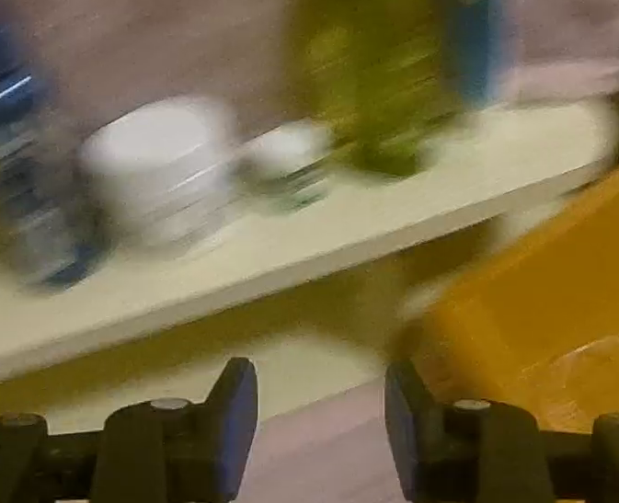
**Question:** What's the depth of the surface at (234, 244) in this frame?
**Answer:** 335 mm.

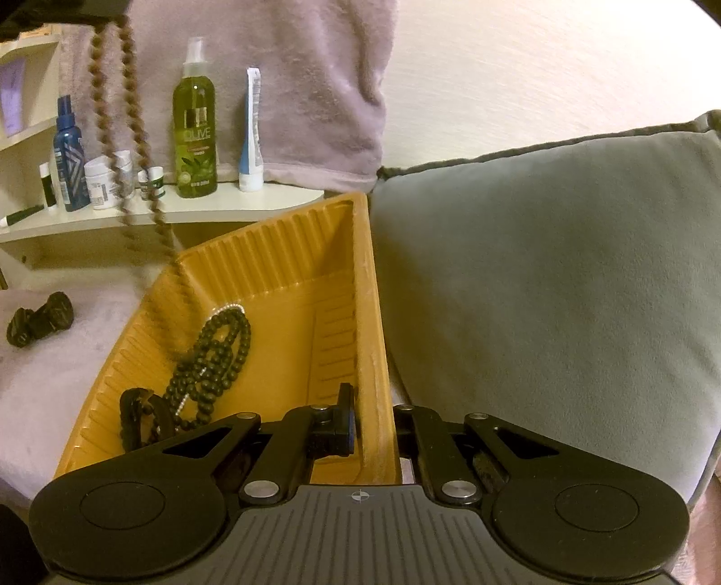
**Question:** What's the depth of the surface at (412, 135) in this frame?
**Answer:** 386 mm.

